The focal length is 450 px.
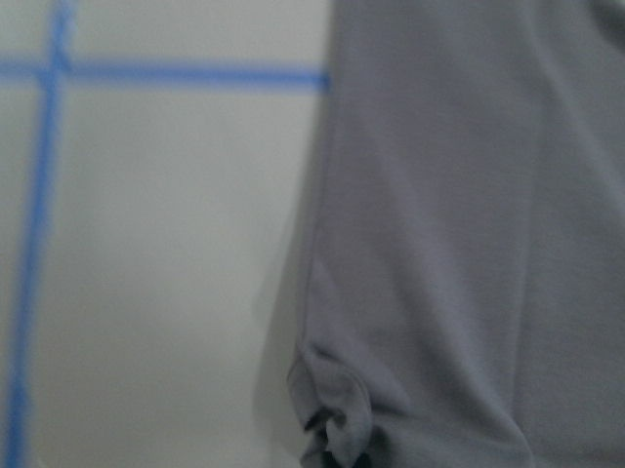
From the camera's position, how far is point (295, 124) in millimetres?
228

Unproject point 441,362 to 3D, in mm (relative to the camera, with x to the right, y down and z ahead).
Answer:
(58, 57, 206)

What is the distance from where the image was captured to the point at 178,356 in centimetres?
20.0

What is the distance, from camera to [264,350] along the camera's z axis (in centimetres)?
20.2

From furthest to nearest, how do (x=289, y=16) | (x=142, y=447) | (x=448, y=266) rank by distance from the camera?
1. (x=289, y=16)
2. (x=448, y=266)
3. (x=142, y=447)

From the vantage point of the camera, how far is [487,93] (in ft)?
0.778

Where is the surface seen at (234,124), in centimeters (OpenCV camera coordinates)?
(-3.9, -5.6, 22.7)

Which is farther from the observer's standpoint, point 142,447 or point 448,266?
point 448,266

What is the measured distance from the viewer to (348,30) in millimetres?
241

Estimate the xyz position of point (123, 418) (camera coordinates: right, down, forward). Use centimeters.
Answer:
(-8.1, 7.8, 19.3)

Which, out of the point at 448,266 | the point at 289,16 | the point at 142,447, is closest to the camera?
the point at 142,447

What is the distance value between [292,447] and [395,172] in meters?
0.135

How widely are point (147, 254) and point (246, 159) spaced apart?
0.213 feet

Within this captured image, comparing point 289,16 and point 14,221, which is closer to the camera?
point 14,221

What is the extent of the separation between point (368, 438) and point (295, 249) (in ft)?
0.286

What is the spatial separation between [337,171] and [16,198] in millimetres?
153

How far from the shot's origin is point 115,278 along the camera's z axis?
20.7 cm

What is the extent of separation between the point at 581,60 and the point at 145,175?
23.5cm

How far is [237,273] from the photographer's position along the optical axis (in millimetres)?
210

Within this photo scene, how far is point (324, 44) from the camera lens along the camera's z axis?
0.239 meters

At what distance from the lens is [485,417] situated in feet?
0.667

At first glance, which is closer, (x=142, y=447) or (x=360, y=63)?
(x=142, y=447)

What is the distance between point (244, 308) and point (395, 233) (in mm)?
79
